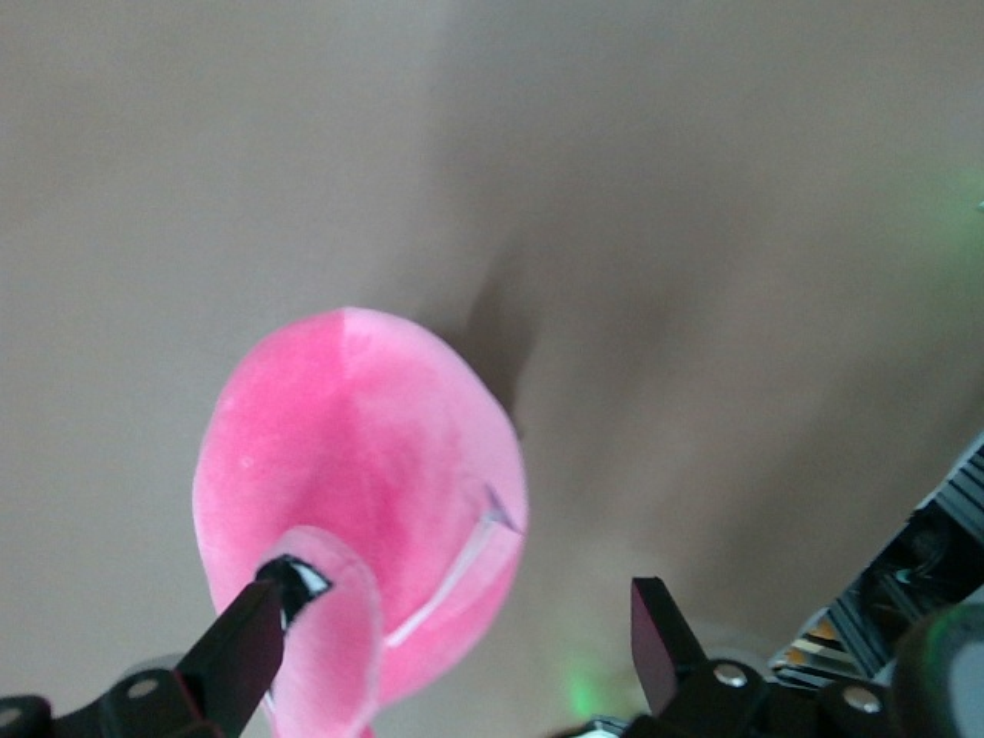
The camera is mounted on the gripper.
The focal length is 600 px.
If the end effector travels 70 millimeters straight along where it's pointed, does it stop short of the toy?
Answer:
Nope
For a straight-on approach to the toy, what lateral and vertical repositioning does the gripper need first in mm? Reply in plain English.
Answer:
Lining the jaws up with the toy requires a translation of 31 millimeters to the left and 23 millimeters up.
